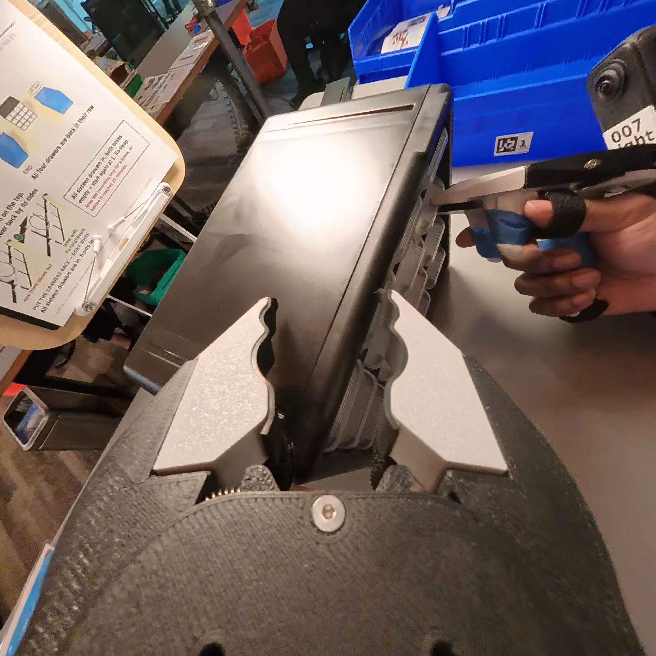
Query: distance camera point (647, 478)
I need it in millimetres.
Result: The z-distance from the camera to point (647, 478) is 228 millimetres.
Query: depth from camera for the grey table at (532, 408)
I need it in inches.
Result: The grey table at (532, 408) lies at roughly 10.8 inches from the camera.
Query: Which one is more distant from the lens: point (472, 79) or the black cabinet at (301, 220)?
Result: Looking at point (472, 79) and the black cabinet at (301, 220), the one further back is point (472, 79).
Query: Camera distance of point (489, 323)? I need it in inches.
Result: Point (489, 323) lies at roughly 12.5 inches from the camera.
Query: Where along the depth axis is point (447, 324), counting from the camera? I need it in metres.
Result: The range from the camera to point (447, 324) is 0.337 metres.
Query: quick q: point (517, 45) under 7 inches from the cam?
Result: No.
